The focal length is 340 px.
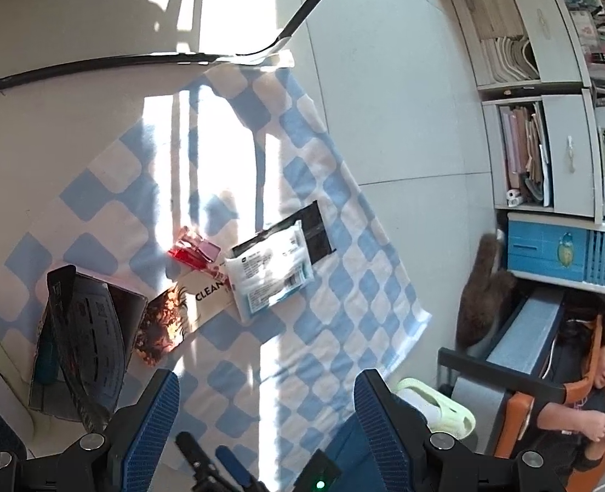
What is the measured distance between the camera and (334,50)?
0.587 m

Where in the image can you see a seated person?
(589, 402)

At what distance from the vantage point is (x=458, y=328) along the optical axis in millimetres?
973

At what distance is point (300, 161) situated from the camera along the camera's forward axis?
0.545 m

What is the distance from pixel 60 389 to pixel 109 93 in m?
0.378

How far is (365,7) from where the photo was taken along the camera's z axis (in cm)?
64.8

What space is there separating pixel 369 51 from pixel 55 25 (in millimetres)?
595

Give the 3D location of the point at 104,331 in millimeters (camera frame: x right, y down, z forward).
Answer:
(-205, 85, 306)

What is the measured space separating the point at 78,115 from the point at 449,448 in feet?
1.522

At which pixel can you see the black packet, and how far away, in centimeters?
[87, 338], 30.7 centimeters

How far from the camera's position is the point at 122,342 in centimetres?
30.4

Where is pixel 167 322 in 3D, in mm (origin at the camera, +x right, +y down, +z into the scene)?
(-178, 99, 419)

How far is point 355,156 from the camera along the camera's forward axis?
0.626 m

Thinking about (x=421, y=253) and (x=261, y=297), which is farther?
(x=421, y=253)

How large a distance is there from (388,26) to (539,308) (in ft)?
3.799

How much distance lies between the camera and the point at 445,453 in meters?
0.069

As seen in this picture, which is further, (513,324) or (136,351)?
(513,324)

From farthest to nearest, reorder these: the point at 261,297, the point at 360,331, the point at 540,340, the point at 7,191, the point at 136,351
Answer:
1. the point at 540,340
2. the point at 360,331
3. the point at 261,297
4. the point at 136,351
5. the point at 7,191

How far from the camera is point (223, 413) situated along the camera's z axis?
0.482 metres
